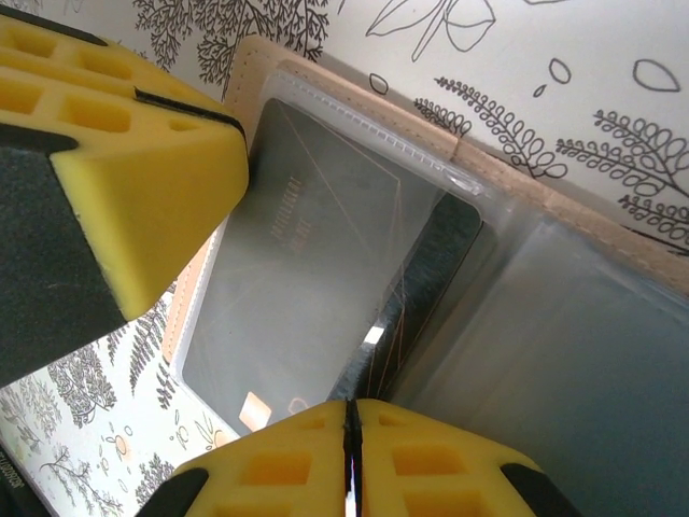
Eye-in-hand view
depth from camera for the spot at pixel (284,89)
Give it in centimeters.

About 9.6 cm

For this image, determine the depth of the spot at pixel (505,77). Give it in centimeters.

About 7.3 cm

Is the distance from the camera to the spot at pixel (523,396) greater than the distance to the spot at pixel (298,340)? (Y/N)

N

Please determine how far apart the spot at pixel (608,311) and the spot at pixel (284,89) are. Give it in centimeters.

About 7.9 cm

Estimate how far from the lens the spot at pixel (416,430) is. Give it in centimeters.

About 7.4 cm

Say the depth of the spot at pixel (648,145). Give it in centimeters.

About 6.3 cm

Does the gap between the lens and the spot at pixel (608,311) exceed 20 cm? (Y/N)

N

